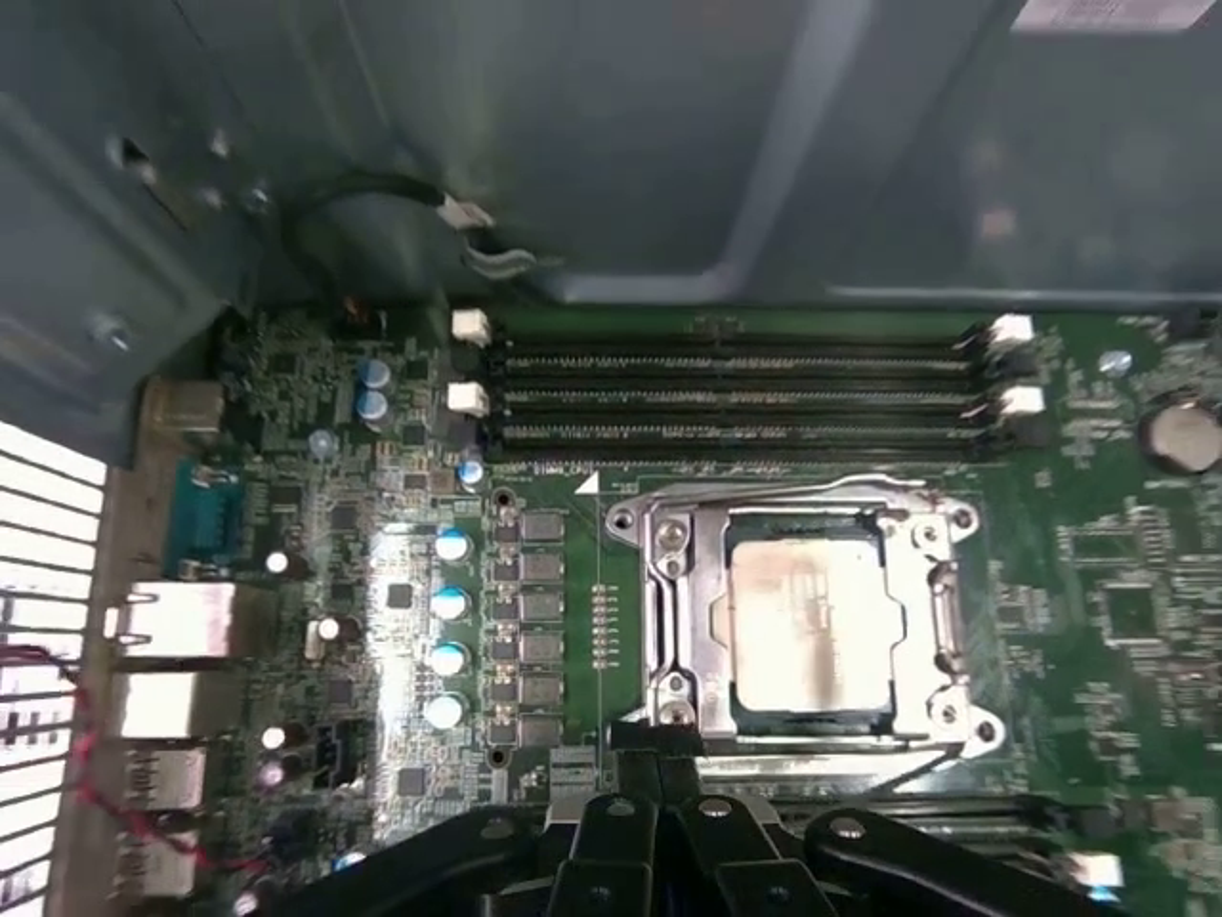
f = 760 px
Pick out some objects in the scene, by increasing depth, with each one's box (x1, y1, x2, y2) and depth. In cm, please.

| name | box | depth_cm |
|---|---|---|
| black cable | [279, 172, 447, 311] | 16.1 |
| red cable | [0, 644, 265, 871] | 17.2 |
| blue capacitor | [428, 642, 468, 678] | 18.9 |
| black RAM slot | [769, 793, 1060, 823] | 19.1 |
| blue capacitor | [430, 586, 470, 621] | 19.3 |
| blue capacitor | [433, 527, 472, 564] | 19.6 |
| blue capacitor | [456, 458, 485, 491] | 20.1 |
| blue capacitor | [355, 392, 390, 426] | 20.4 |
| green motherboard | [166, 304, 1222, 915] | 20.6 |
| blue capacitor | [357, 359, 391, 390] | 20.6 |
| black RAM slot | [489, 439, 980, 464] | 21.2 |
| black RAM slot | [500, 401, 970, 426] | 21.2 |
| black RAM slot | [495, 336, 966, 361] | 21.7 |

